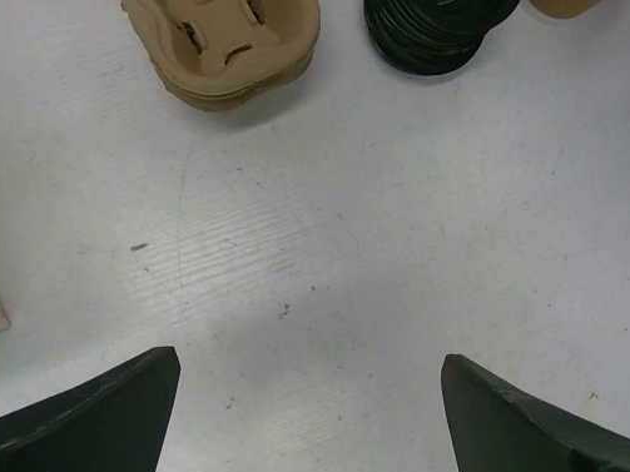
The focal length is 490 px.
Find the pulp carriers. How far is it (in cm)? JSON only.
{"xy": [228, 50], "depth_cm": 31.9}
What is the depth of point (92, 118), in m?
0.341
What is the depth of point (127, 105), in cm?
34.3
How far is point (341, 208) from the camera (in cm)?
36.7
